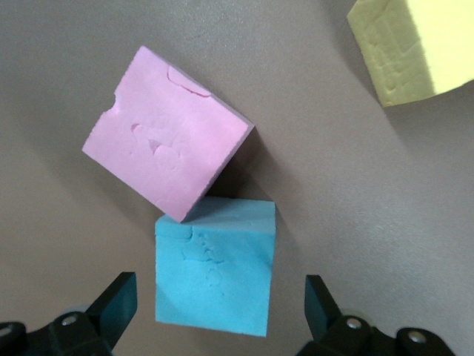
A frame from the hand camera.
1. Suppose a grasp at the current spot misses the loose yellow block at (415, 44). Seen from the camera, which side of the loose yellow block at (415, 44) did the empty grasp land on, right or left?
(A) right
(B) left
B
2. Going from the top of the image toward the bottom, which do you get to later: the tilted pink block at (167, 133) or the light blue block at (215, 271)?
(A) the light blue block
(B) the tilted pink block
A
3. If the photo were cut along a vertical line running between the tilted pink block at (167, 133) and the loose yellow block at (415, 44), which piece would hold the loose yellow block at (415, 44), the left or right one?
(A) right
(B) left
A
